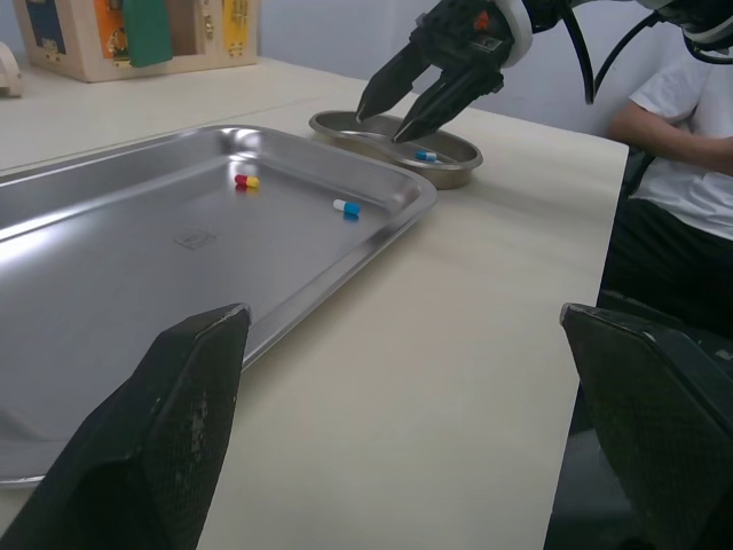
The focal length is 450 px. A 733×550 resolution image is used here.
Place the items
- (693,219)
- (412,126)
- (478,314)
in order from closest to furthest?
(478,314), (412,126), (693,219)

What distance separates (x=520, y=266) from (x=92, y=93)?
1.644ft

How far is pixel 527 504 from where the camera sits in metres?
0.158

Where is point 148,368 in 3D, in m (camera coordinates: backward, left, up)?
(-0.068, 0.033, -0.014)

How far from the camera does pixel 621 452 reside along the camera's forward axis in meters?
0.079

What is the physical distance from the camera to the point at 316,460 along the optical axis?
16.1 cm

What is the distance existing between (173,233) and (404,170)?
17.0 centimetres

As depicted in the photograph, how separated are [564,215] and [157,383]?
377mm

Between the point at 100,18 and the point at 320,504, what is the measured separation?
59.2cm

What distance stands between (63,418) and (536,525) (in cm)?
17.0

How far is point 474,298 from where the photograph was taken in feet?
0.853

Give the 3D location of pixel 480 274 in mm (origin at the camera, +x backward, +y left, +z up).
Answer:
(-283, -70, 1)

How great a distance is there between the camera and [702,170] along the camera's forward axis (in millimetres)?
991

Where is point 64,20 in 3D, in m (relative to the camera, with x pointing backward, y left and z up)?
(-0.501, 0.342, 0.289)

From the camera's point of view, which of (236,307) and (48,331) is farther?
(48,331)

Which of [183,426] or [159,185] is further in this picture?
[159,185]

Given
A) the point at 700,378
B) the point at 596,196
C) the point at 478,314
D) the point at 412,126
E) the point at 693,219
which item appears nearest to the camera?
the point at 700,378

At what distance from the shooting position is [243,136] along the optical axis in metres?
0.388

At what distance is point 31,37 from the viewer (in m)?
0.549

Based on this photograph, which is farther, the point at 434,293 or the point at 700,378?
the point at 434,293

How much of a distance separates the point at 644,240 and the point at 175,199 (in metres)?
1.030

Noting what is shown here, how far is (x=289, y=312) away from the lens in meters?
0.192

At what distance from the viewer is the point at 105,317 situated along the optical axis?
0.207 m
